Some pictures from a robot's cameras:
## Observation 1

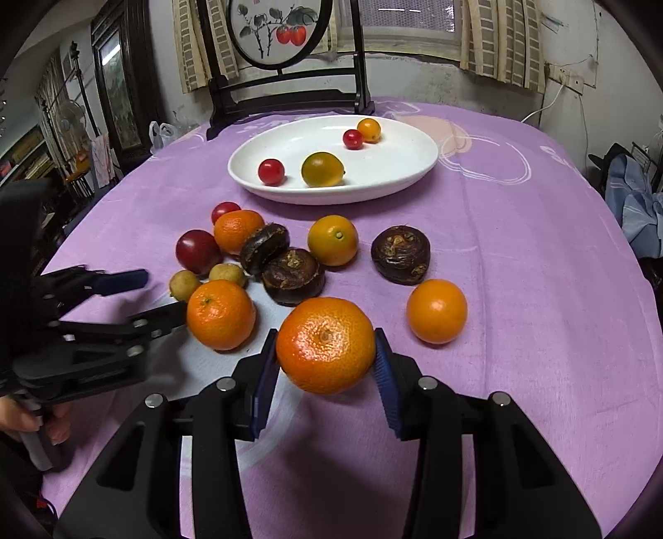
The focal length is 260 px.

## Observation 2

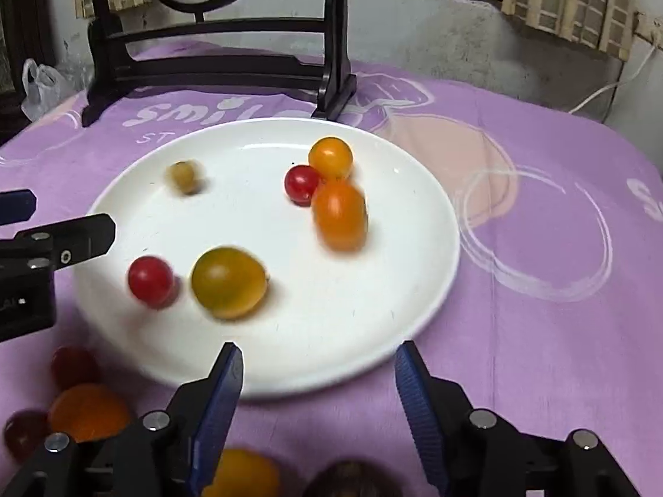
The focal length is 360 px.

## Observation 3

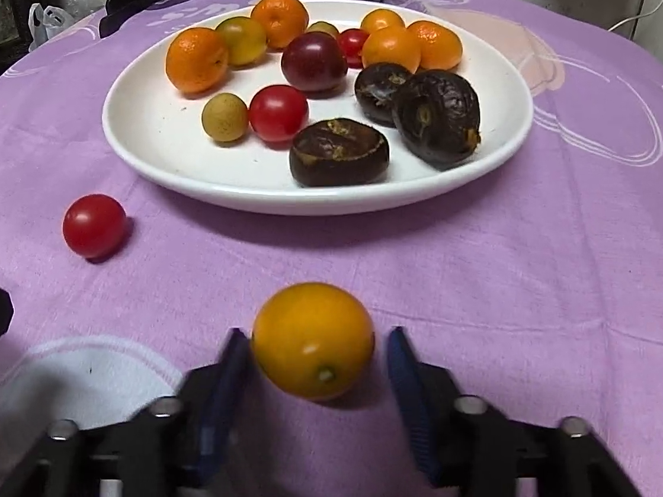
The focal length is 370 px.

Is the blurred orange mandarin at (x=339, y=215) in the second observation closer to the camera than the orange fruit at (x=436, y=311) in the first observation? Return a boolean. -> false
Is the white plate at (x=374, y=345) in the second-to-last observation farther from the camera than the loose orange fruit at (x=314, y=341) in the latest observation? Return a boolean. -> true
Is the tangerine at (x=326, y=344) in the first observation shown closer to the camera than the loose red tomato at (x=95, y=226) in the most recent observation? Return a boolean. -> true
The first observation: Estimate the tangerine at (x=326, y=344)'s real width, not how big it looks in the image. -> 1.6 inches
